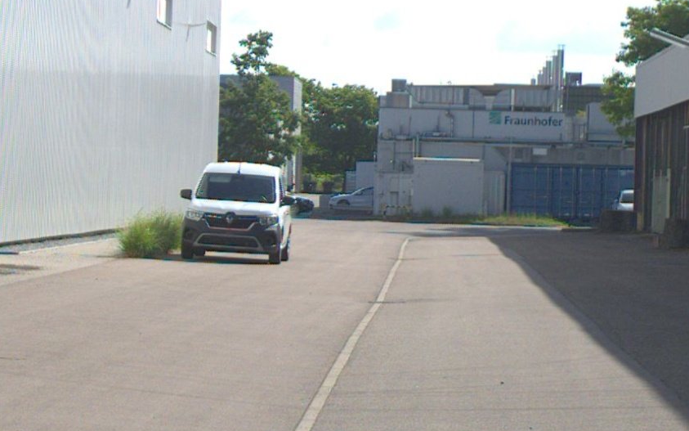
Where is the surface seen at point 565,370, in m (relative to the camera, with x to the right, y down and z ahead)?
(1.81, 1.26, 23.06)

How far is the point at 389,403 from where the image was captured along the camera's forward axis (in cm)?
1989

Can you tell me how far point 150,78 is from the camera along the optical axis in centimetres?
6747

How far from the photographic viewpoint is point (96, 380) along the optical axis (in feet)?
67.4

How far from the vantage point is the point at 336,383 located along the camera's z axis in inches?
858

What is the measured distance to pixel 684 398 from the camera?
19.8m

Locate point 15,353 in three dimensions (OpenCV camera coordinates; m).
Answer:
(-2.69, 1.12, 22.78)

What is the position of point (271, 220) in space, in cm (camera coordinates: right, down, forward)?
(-130, 8, 5015)

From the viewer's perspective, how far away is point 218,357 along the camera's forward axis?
23428 millimetres

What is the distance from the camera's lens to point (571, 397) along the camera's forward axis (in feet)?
66.4

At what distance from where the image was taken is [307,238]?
167ft

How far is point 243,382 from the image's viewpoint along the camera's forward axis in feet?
69.9
